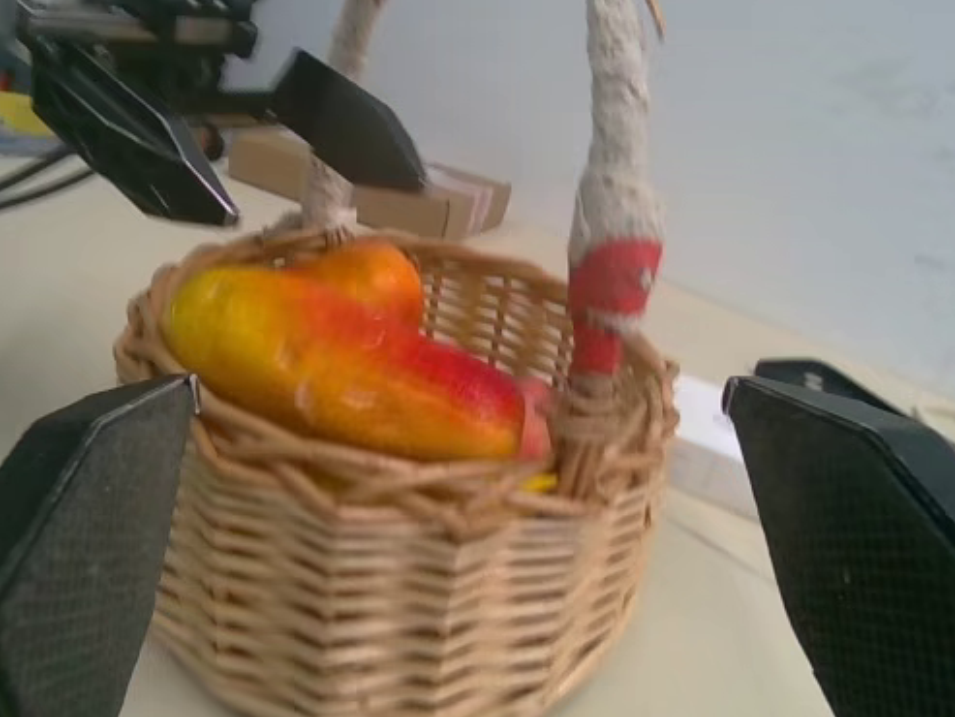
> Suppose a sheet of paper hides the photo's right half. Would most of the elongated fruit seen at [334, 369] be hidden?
no
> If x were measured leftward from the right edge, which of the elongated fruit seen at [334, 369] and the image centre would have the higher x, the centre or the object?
the object
